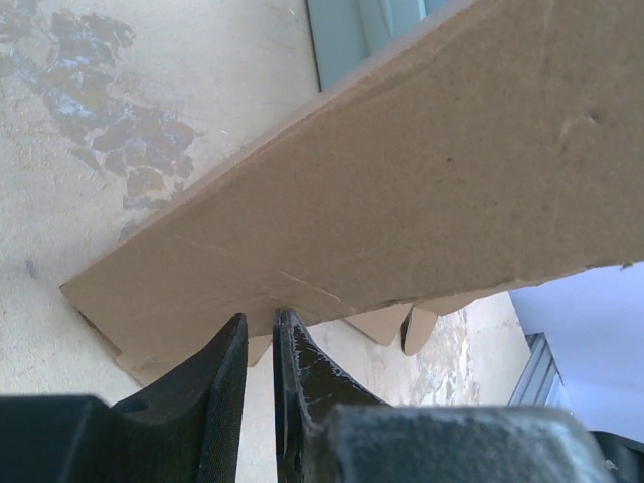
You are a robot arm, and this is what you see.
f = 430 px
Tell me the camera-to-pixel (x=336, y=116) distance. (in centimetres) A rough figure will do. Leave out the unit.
11

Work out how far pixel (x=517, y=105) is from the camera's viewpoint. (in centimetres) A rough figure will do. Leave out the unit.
10

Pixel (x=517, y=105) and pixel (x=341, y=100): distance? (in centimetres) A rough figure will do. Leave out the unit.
4

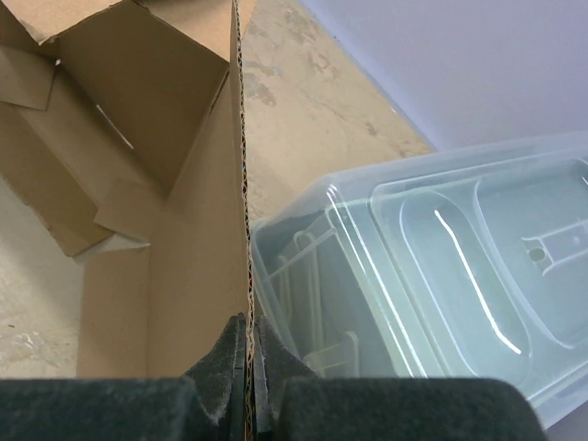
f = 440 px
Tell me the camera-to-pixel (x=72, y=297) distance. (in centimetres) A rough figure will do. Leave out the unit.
37

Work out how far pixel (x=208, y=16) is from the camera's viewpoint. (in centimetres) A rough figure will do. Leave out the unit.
20

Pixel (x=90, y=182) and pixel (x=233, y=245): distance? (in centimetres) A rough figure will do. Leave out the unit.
33

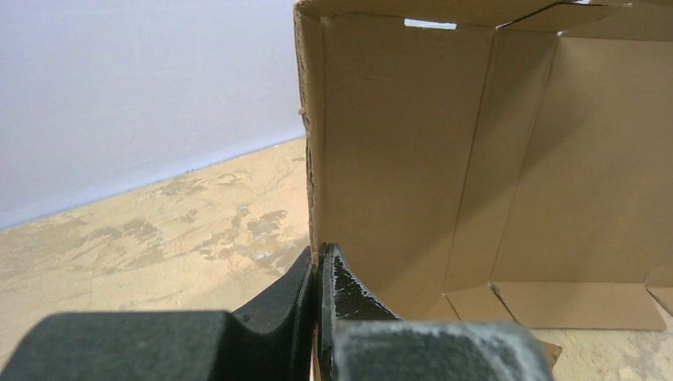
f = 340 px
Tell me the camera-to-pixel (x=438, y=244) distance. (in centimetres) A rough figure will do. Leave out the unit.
30

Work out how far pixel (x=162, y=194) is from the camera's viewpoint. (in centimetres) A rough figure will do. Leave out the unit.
51

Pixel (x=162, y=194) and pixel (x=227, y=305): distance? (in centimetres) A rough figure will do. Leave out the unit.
25

